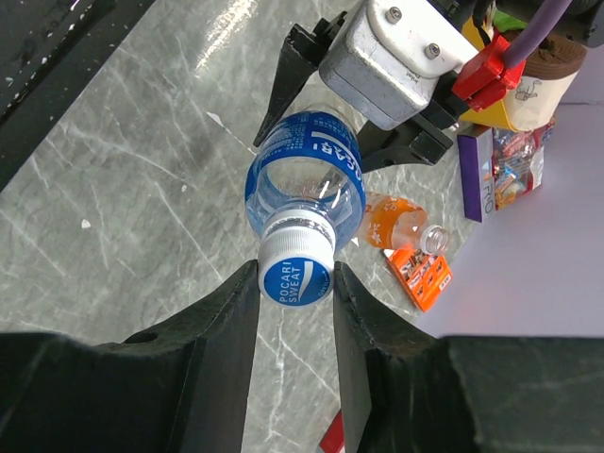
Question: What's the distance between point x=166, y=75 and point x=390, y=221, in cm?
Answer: 27.6 cm

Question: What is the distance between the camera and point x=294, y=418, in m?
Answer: 0.655 m

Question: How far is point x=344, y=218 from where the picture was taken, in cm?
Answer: 18.0 cm

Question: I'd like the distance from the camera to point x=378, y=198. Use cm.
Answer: 41.1 cm

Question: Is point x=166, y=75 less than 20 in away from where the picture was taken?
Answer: yes

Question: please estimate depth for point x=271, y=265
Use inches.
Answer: 5.3 in

